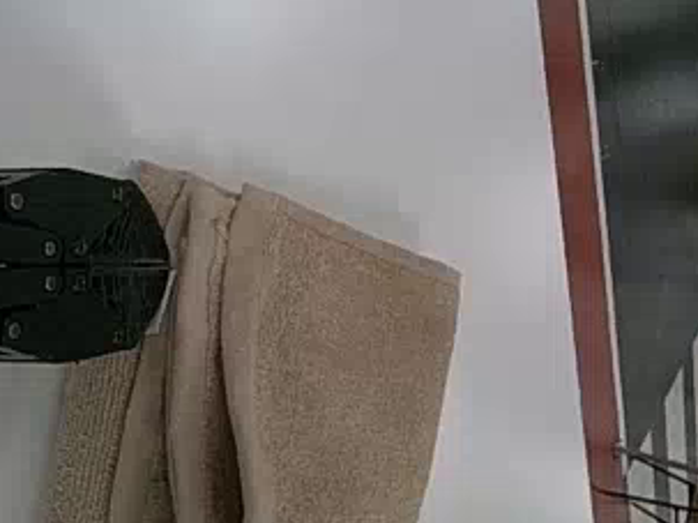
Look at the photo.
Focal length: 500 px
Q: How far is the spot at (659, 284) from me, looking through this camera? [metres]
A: 3.838 metres
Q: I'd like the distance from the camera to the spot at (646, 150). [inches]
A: 138.2 inches
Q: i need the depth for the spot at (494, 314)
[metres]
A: 0.440 metres
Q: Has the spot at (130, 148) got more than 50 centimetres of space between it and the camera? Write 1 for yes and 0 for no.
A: 0
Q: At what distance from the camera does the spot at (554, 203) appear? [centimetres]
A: 50.9 centimetres
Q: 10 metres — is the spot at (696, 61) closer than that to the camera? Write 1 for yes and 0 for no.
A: 1
